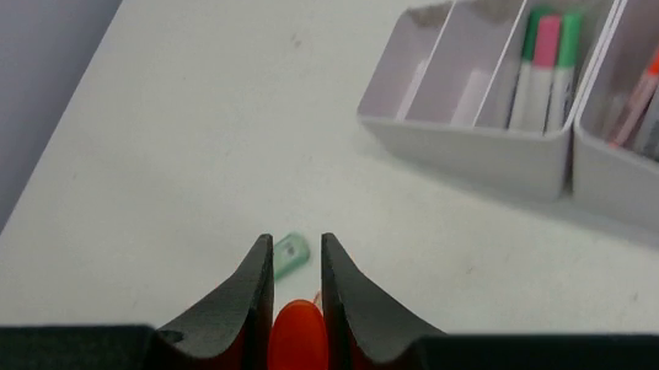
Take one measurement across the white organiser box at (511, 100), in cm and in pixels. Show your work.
True span ≈ 17.3 cm
Edges: (362, 100), (625, 100)
Span in pixels = 625 - 362 = 263 px
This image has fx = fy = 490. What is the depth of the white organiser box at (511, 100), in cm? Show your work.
Distance from the camera = focal length * true span / span in pixels = 490 * 17.3 / 263 = 32.2 cm
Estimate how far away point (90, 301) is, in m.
0.510
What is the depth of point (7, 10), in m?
0.589
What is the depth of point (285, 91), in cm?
49.7
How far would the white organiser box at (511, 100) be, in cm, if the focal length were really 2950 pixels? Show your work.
Distance from the camera = focal length * true span / span in pixels = 2950 * 17.3 / 263 = 194.0 cm
